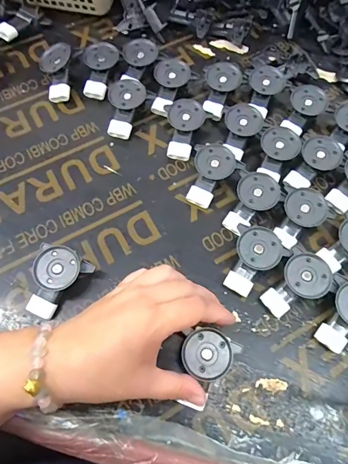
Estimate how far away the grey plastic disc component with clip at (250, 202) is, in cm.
37.8
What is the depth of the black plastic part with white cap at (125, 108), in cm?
42.7
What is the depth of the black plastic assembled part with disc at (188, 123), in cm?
41.7
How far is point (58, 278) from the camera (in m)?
0.330
